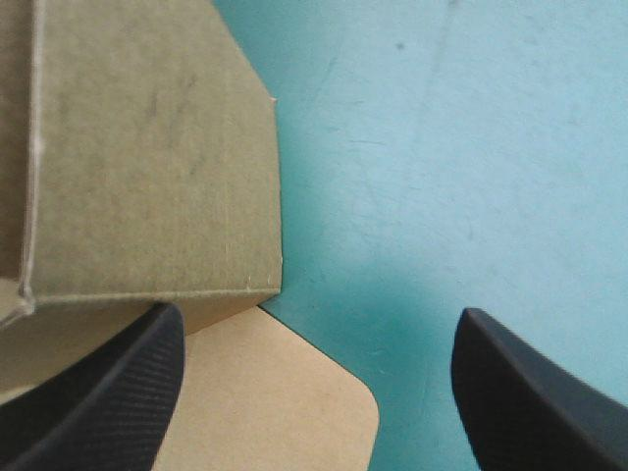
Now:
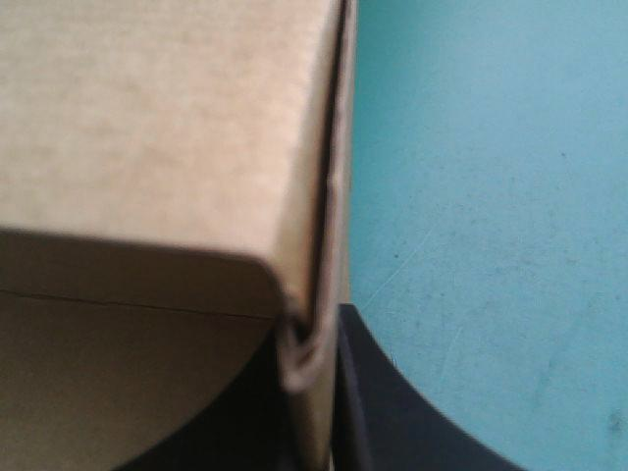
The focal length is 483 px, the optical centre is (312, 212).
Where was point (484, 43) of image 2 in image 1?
out of view
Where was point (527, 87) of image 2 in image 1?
out of view
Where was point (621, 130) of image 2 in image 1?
out of view
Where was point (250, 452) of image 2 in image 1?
on the gripper
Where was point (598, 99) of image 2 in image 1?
out of view
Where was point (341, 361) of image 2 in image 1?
on the gripper
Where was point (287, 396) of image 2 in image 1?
on the gripper
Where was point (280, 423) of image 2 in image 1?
on the gripper
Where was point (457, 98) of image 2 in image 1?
out of view
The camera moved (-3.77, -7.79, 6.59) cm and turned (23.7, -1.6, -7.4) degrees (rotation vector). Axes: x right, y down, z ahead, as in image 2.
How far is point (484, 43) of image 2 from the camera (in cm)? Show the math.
Same point in image 1: out of view, so can't triangulate
Estimated depth ≈ 34.1 cm
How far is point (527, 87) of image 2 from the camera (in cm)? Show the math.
Same point in image 1: out of view, so can't triangulate
Estimated depth ≈ 31.6 cm
